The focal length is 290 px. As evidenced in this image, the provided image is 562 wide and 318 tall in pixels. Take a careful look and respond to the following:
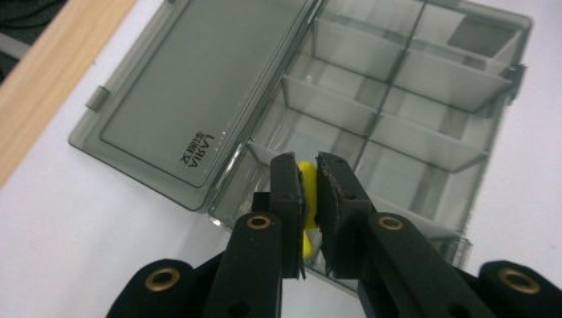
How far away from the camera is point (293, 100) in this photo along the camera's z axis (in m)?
0.206

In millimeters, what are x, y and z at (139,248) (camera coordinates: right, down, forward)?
(-100, 63, 203)

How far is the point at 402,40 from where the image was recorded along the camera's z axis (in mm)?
230

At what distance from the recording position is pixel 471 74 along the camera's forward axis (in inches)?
6.88

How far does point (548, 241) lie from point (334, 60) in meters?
0.187

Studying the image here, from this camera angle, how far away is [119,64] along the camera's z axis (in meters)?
0.242

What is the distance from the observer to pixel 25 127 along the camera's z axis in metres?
0.254

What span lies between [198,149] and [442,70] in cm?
16.9

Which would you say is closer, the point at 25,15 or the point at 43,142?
the point at 43,142

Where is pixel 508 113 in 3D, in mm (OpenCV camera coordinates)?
(165, -33, 207)

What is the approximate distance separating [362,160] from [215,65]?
0.141 meters

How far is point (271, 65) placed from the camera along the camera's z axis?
9.00 inches

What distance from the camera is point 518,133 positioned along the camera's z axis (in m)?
0.202

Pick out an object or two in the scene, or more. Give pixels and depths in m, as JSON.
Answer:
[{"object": "lid", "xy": [192, 93], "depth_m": 0.232}]

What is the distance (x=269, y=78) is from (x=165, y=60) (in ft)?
0.306

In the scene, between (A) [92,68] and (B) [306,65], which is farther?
(A) [92,68]

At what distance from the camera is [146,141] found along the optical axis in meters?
0.222

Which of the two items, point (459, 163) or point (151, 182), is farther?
point (151, 182)
